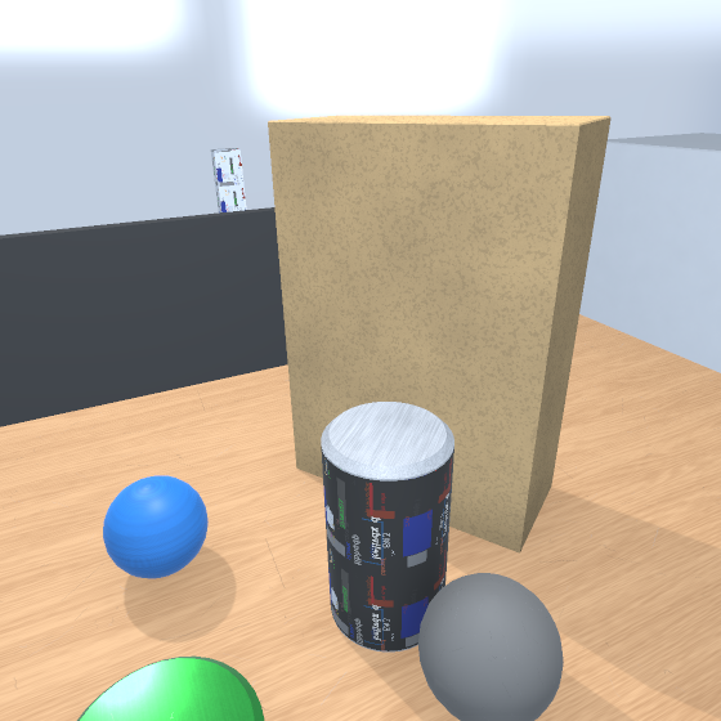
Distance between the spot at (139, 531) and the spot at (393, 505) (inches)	6
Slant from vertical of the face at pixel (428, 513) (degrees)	0
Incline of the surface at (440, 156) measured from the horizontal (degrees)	90
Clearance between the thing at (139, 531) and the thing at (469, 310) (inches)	4
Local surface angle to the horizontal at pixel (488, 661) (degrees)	49
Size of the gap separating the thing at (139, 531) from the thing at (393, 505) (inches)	3
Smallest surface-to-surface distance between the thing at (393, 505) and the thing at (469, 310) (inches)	2
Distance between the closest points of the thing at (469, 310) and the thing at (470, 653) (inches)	3
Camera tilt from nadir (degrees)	64
